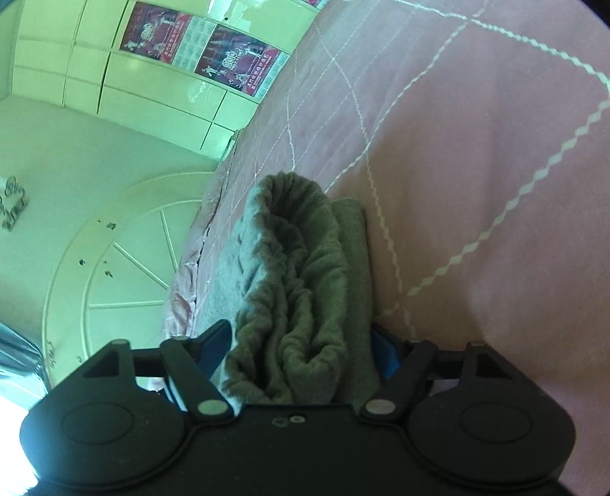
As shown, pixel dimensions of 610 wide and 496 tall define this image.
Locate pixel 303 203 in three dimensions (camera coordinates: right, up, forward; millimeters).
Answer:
(2, 40, 197)

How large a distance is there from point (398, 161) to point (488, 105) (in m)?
0.09

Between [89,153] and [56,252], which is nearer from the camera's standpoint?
[56,252]

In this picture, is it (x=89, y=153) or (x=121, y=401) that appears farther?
(x=89, y=153)

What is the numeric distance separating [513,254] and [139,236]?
1.60 metres

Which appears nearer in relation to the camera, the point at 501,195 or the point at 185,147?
the point at 501,195

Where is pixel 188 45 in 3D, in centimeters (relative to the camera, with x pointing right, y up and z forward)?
(-71.6, 137.5, 134.7)

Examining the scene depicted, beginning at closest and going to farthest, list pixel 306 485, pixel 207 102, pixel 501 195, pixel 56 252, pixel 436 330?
pixel 306 485
pixel 501 195
pixel 436 330
pixel 56 252
pixel 207 102

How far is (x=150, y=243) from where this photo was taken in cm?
139.1

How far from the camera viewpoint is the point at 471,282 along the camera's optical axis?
12.3 centimetres

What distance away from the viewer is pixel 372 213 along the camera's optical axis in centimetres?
20.5

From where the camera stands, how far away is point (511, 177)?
105mm

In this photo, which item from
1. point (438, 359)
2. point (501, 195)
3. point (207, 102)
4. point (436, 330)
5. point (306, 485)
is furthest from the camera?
point (207, 102)

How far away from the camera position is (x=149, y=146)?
1765 millimetres

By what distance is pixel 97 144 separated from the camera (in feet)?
4.92

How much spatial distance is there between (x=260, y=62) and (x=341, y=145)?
1682 mm

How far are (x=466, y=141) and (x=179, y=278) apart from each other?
1098 mm

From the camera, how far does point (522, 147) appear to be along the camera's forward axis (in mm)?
97

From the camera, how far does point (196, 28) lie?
1.26 meters

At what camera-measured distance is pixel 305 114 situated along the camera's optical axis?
1.574 ft

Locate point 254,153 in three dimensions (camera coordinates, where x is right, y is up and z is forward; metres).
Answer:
(-0.129, 0.307, 0.771)

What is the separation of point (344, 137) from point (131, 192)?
1601mm

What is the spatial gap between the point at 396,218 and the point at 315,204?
0.06m
